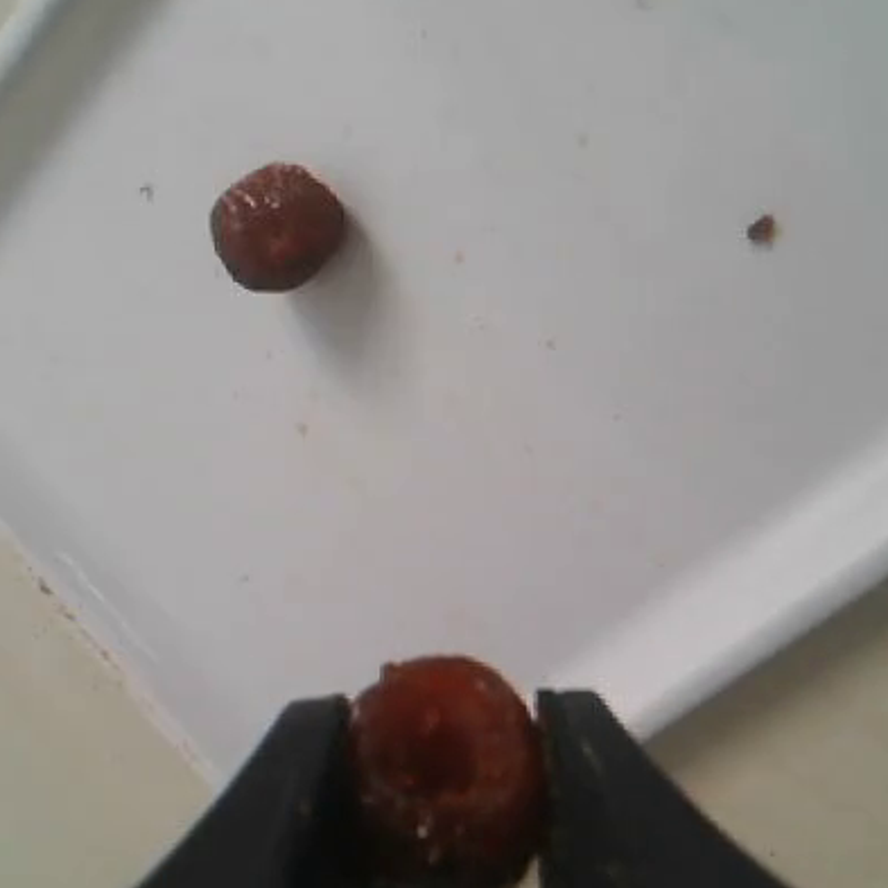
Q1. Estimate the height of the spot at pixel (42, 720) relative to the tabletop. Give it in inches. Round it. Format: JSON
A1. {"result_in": 0}

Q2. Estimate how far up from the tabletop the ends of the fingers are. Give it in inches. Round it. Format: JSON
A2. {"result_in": 4}

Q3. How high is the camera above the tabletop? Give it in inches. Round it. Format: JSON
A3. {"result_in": 8}

